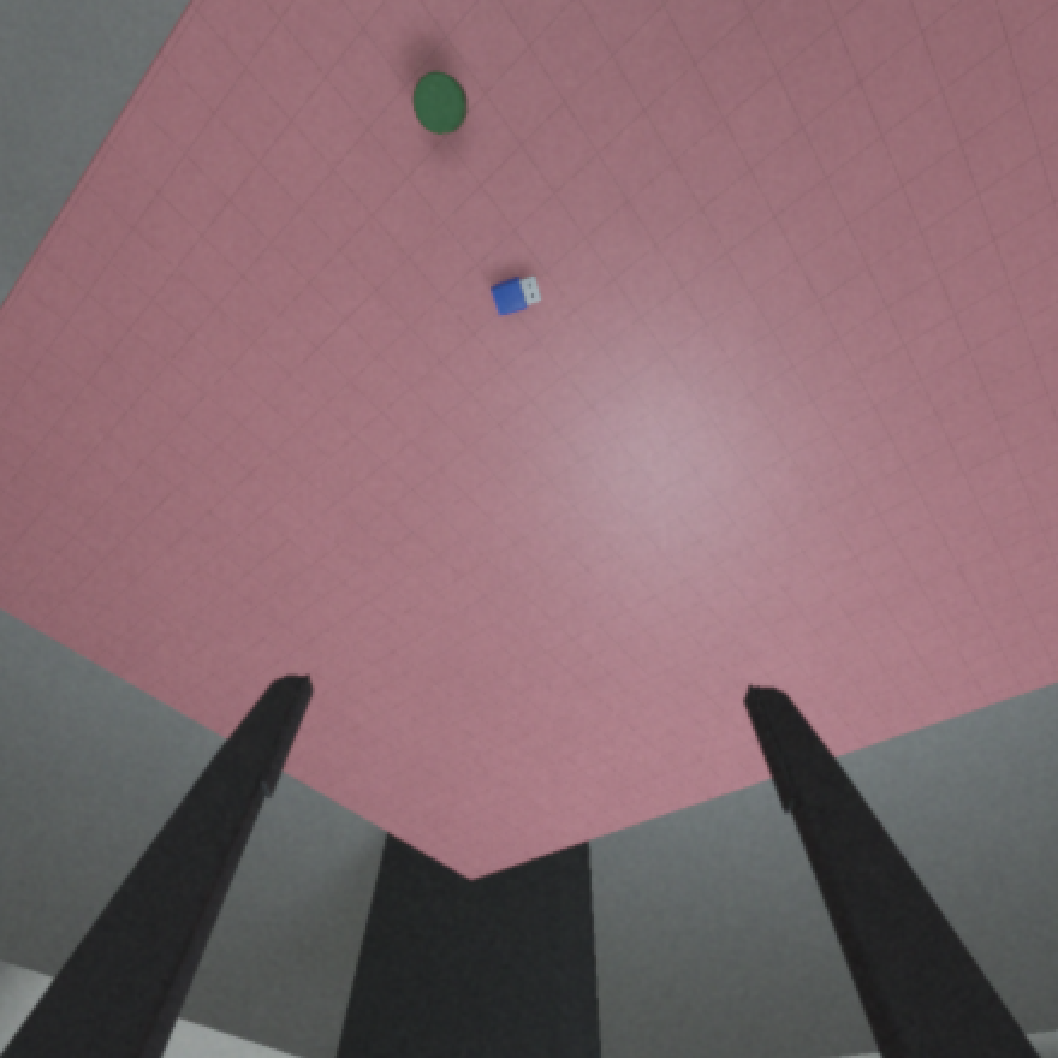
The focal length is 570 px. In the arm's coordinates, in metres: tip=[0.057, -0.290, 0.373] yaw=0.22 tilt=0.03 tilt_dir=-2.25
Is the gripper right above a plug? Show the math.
Plug: pixel (515, 294)
Where the gripper would land: (541, 299)
Error right in the image ≈ -0.015 m
Error up in the image ≈ 0.005 m
Image right, in the arm's axes = (cos(yaw), sin(yaw)) = (cos(0.22), sin(0.22)) = (0.976, 0.218)
Image up, in the arm's axes = (-sin(yaw), cos(yaw)) = (-0.218, 0.976)
Move = error right × image right + error up × image up = -0.015 × (0.976, 0.218) + 0.005 × (-0.218, 0.976) = (-0.016, 0.002) m
New position = tip + move = (0.057, -0.290) + (-0.016, 0.002) = (0.041, -0.288) m
Length of the move = √((-0.016)² + 0.002²) = 0.016 m
Lined up (within 0.02 m)? 0.016 < 0.02, so yes
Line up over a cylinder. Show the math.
Cylinder: pixel (441, 102)
Where the gripper would land: (541, 299)
Error right in the image ≈ -0.050 m
Error up in the image ≈ 0.096 m
Image right, in the arm's axes = (cos(yaw), sin(yaw)) = (cos(0.22), sin(0.22)) = (0.976, 0.218)
Image up, in the arm's axes = (-sin(yaw), cos(yaw)) = (-0.218, 0.976)
Move = error right × image right + error up × image up = -0.050 × (0.976, 0.218) + 0.096 × (-0.218, 0.976) = (-0.070, 0.083) m
New position = tip + move = (0.057, -0.290) + (-0.070, 0.083) = (-0.013, -0.207) m
Length of the move = √((-0.070)² + 0.083²) = 0.109 m
Lined up to begin with (within 0.02 m)? 0.109 ≥ 0.02, so no
